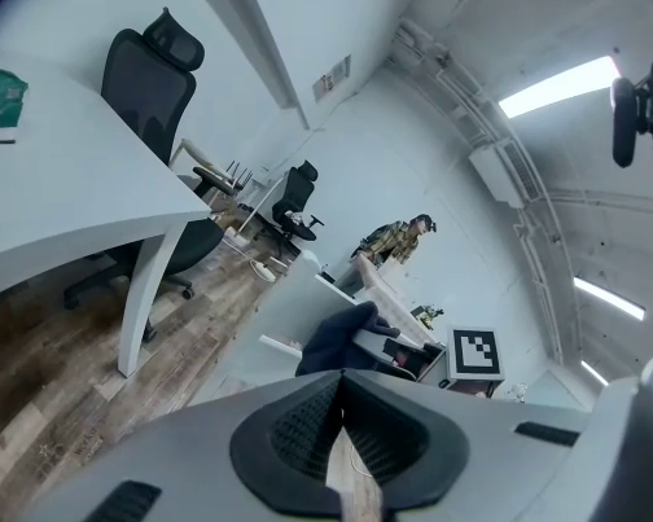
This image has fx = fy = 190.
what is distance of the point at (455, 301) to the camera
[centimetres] about 288.7 cm
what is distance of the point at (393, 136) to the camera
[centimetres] about 243.4 cm
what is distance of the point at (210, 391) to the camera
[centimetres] about 27.2 cm
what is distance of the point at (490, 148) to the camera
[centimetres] about 180.7 cm
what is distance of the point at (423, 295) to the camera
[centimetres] about 289.7 cm
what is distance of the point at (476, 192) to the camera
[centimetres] about 250.1 cm
